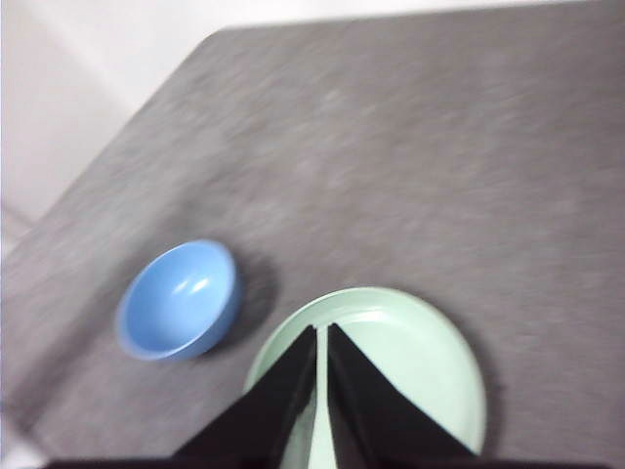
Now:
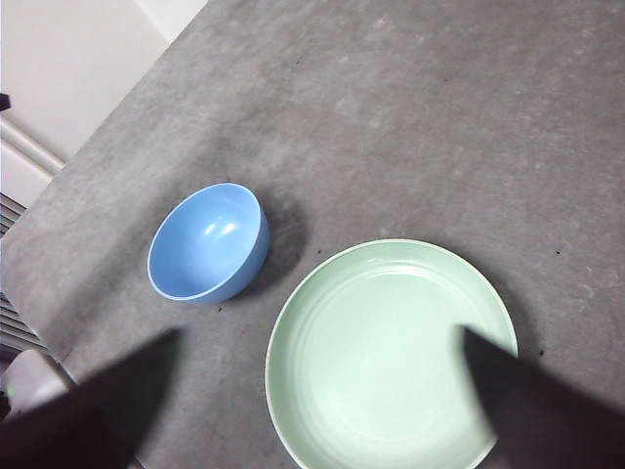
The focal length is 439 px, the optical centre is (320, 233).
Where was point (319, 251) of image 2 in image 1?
[290, 303]
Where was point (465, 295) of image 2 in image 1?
[426, 335]
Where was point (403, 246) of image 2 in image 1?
[368, 293]
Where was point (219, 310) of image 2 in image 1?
[192, 366]
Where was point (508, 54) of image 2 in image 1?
[446, 121]
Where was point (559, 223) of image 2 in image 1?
[501, 265]
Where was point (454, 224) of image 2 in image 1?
[412, 271]
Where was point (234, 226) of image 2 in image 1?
[205, 282]
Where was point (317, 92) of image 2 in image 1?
[280, 155]
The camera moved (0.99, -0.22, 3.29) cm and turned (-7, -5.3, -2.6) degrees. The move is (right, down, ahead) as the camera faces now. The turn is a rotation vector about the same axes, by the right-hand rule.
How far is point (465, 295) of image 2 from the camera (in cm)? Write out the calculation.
Match in image 1: (426, 335)
Lens distortion: small
Corrected for the turn = (426, 335) rotated by (7, 5.3, 2.6) degrees = (464, 287)
Shift in y = 287 − 295 = -8 px, too small to triangulate
Depth by eye ≈ 34.9 cm
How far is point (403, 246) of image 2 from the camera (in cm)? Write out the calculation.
Match in image 1: (368, 293)
Lens distortion: small
Corrected for the turn = (368, 293) rotated by (7, 5.3, 2.6) degrees = (407, 242)
Shift in x = 407 − 403 = 4 px, too small to triangulate
Depth by eye ≈ 37.8 cm
